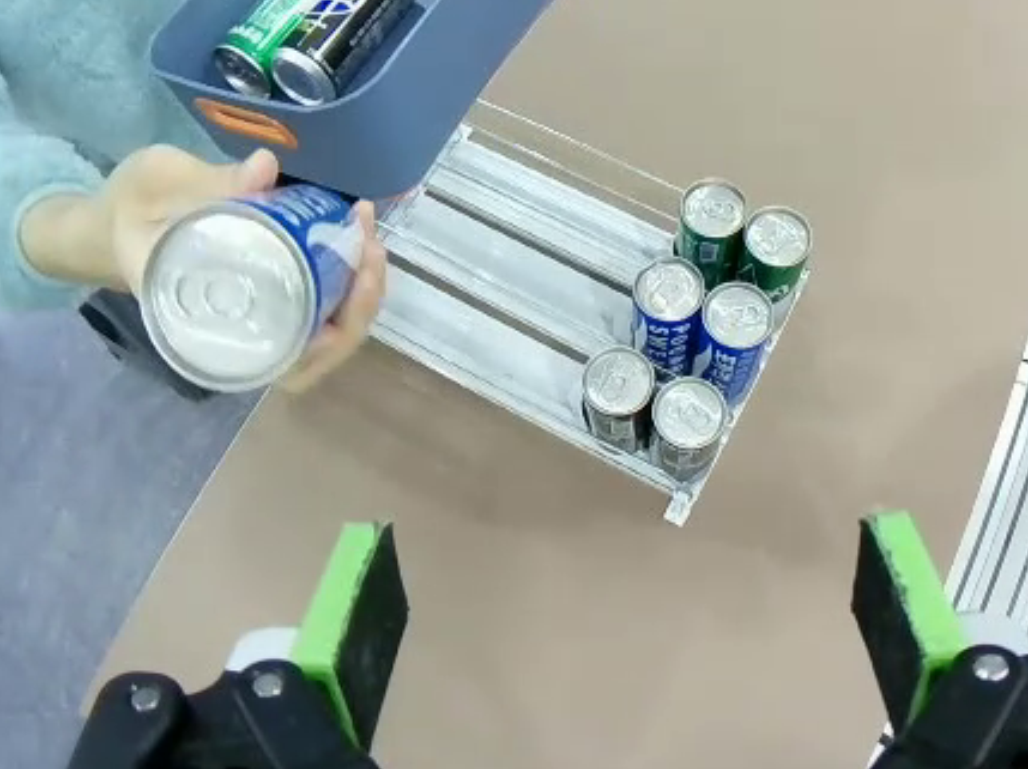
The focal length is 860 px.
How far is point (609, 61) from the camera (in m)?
0.889
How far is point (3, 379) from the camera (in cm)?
162.4
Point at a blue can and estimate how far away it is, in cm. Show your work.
Pixel: (667, 288)
Opposite edges: (636, 317), (698, 317)
Span in the image = 698 − 636 = 62 px
Physical span ≈ 4.4 cm
Depth = focal length × physical span / span in the image = 860 × 4.4 / 62 = 61.0 cm
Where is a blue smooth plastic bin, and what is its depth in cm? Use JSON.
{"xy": [470, 8], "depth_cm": 51.7}
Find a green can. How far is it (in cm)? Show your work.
Pixel: (710, 204)
Opposite edges: (680, 230), (739, 238)
Span in the image = √((739 − 680)² + (238 − 230)²) = 60 px
Physical span ≈ 4.4 cm
Depth = focal length × physical span / span in the image = 860 × 4.4 / 60 = 63.1 cm
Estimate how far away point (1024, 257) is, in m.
0.789
